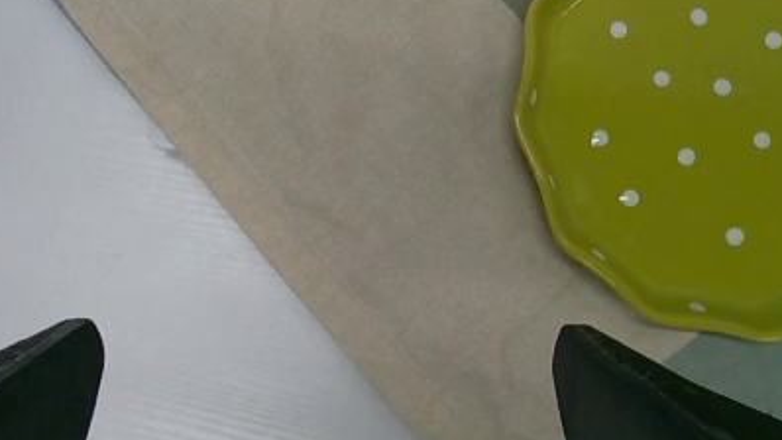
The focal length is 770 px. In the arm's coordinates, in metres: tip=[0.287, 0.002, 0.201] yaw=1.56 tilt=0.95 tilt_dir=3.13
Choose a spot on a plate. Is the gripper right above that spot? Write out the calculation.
Plate: pixel (753, 105)
Spot straight below the gripper: (343, 317)
Offset right in the image ≈ 0.176 m
Offset up in the image ≈ 0.091 m
Image right, in the arm's axes = (cos(yaw), sin(yaw)) = (cos(1.56), sin(1.56)) = (0.011, 1.000)
Image up, in the arm's axes = (-sin(yaw), cos(yaw)) = (-1.000, 0.011)
Move = offset right × image right + offset up × image up = 0.176 × (0.011, 1.000) + 0.091 × (-1.000, 0.011) = (-0.089, 0.177) m
Goal = tip + move = (0.287, 0.002) + (-0.089, 0.177) = (0.198, 0.179) m
Length of the move = √((-0.089)² + 0.177²) = 0.198 m
Lined up (within 0.02 m)? 0.198 ≥ 0.02, so no
